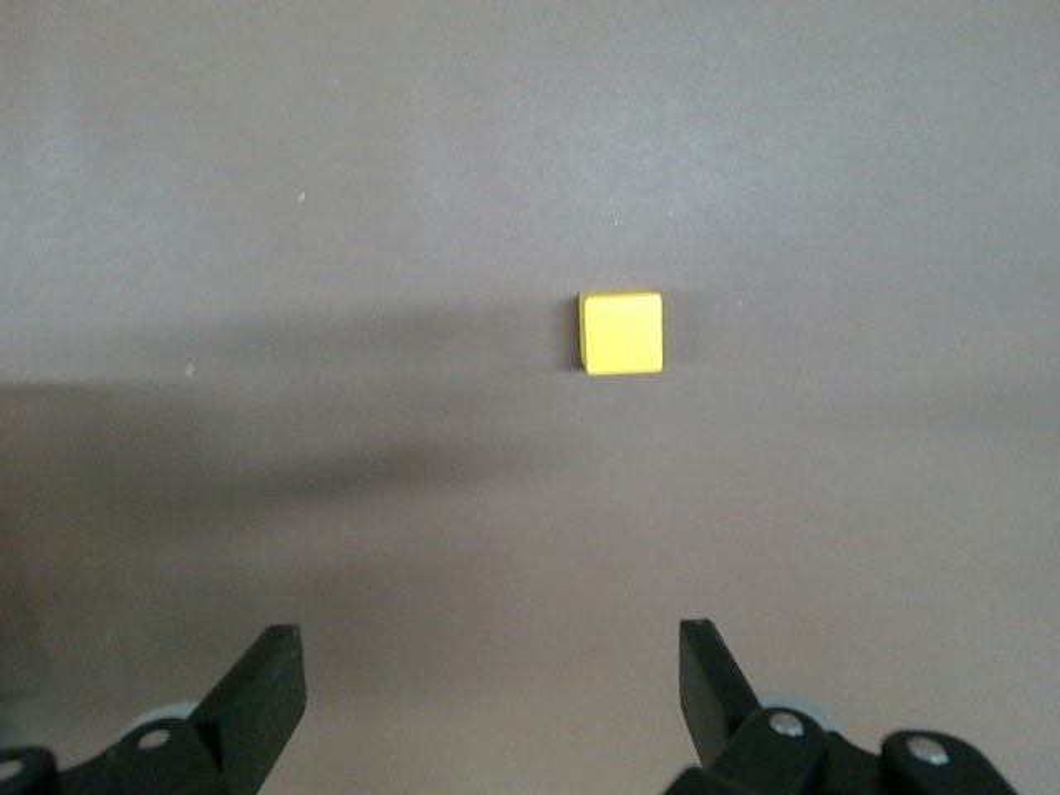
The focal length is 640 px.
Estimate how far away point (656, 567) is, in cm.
49.9
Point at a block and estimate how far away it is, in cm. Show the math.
Location: (620, 322)
Edges: (580, 333), (663, 333)
Size in the image = 663 - 580 = 83 px
Actual size ≈ 5.3 cm
Depth = focal length × actual size / size in the image = 640 × 5.3 / 83 = 40.9 cm
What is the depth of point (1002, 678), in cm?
52.3
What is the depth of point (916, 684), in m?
0.52
